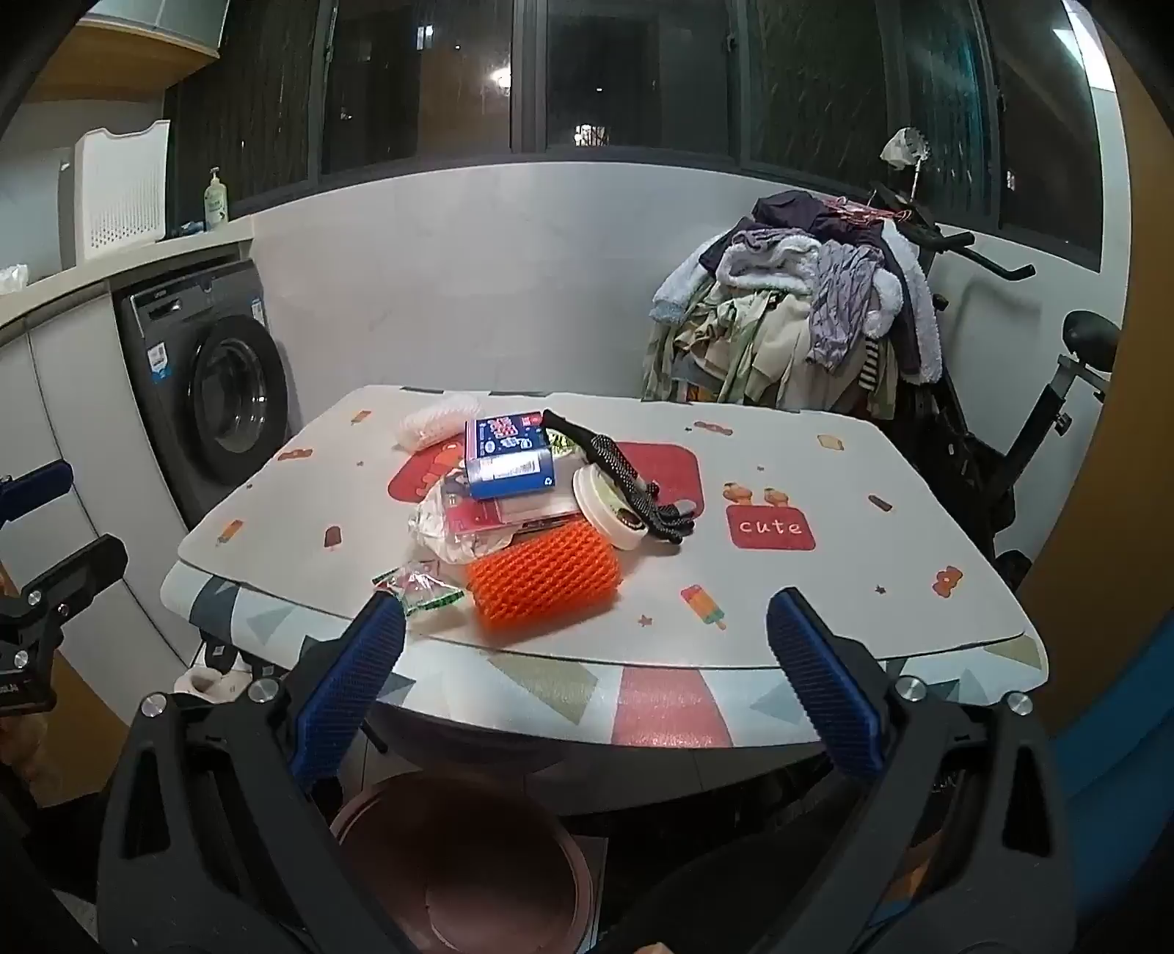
<question>Give me the width of the blue box, please.</question>
<answer>around 7.6 cm</answer>
<question>Tell me how far into the scene the blue box sits, measured from the camera.</question>
<answer>around 39.8 cm</answer>
<question>Measure how far the blue box at (x=507, y=452) and the black glove at (x=666, y=521) are from each other.</question>
<answer>around 17.3 cm</answer>
